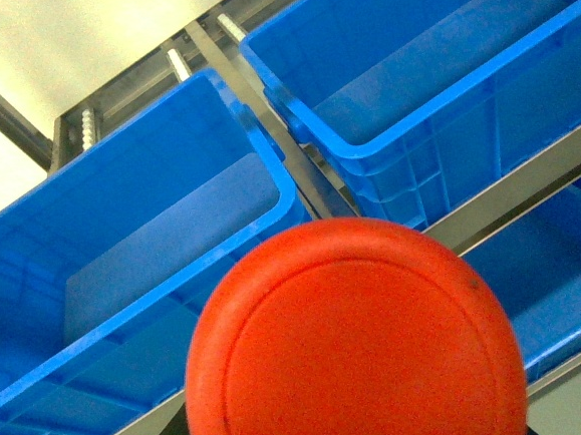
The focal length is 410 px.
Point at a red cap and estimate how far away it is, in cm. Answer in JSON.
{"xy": [351, 335], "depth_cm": 7.7}
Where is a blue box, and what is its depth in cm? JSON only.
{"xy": [86, 284], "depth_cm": 63.1}
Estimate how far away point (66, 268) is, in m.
0.645
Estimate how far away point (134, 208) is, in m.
0.632
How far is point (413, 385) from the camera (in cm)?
8.4
